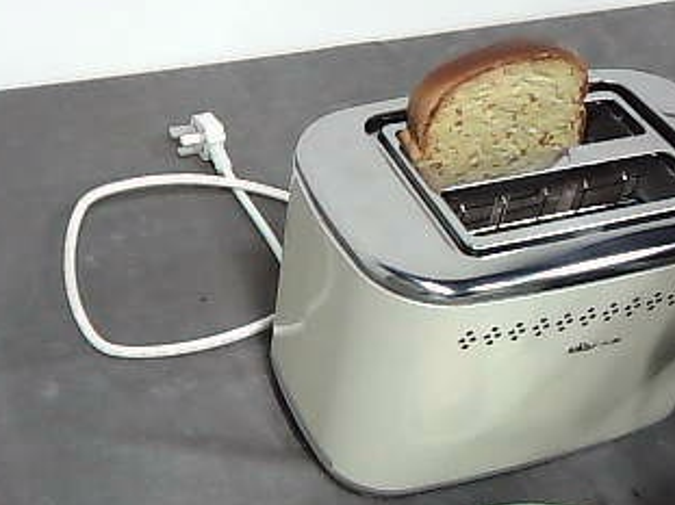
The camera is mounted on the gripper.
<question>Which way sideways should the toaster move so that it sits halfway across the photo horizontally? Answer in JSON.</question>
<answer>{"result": "left"}</answer>
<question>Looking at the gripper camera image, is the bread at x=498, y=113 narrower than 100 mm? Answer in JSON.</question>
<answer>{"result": true}</answer>
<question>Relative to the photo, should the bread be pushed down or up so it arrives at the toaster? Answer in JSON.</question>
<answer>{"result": "down"}</answer>
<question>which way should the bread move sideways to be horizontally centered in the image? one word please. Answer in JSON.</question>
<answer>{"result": "left"}</answer>
